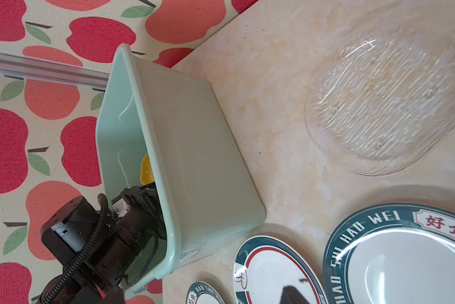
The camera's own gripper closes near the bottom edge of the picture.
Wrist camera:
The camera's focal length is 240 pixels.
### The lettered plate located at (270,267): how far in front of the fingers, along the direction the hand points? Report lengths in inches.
around 8.5 inches

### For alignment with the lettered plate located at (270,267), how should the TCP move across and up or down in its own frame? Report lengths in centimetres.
right 11.7 centimetres, then down 23.3 centimetres

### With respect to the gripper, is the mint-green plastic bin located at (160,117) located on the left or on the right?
left

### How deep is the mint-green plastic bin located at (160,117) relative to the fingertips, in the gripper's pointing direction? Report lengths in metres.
around 0.295 metres

